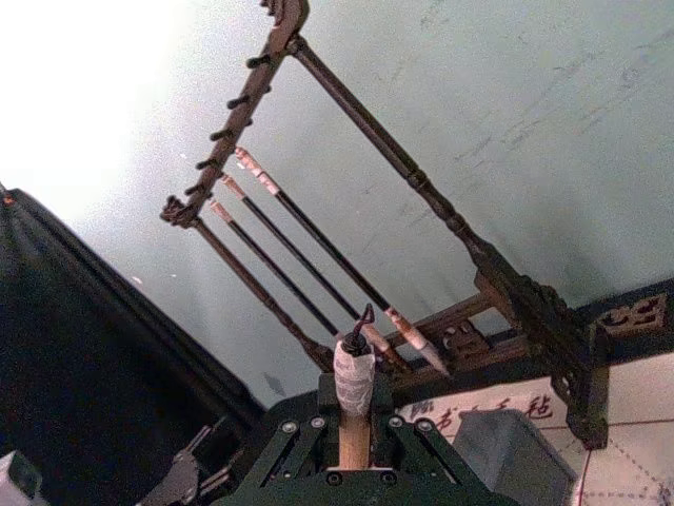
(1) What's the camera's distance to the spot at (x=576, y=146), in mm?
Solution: 319mm
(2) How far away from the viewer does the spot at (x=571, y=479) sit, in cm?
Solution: 25.5cm
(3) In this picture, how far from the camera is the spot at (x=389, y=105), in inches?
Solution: 15.1in
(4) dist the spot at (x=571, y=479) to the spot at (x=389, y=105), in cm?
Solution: 32.0cm
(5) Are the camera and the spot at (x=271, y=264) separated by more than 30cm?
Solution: yes
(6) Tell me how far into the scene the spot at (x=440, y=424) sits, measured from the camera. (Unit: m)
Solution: 0.414m
